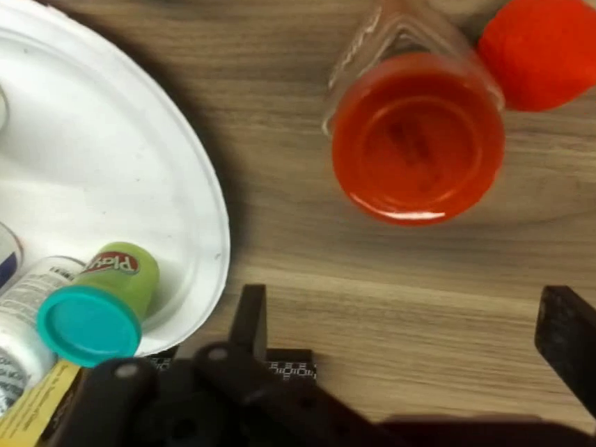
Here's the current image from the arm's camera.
Prompt: Does the white plate at x=104, y=167 sit beyond the 400 mm mark from the camera? Answer in JSON.
Response: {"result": false}

Prompt: From the camera's point of view, is the surface at x=526, y=310 more than 600 mm away? Answer in JSON.
Response: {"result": false}

Prompt: Compute the depth of the surface at x=576, y=49 in camera coordinates. Use millimeters. A rough figure will do. Answer in JSON.
Response: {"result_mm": 171}

Prompt: The surface at x=416, y=148 — depth (millimeters)? A rough figure will do. Answer in JSON.
Response: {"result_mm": 127}

Prompt: Out of the surface at x=99, y=369 and the surface at x=430, y=317, which is closer in? Answer in JSON.
Response: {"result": "surface at x=99, y=369"}

Prompt: From the camera's point of view, is the surface at x=380, y=9 more than 110 mm away? Answer in JSON.
Response: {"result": true}

Prompt: How much distance lies between the surface at x=416, y=148 and the white plate at x=104, y=167, point to point (millimeters)? A rough figure will do. Answer in JSON.
Response: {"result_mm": 192}

Prompt: Please determine how far apart the surface at x=35, y=81 and the surface at x=430, y=317 are. Use millimeters. A rough figure will do. Answer in JSON.
Response: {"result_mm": 242}

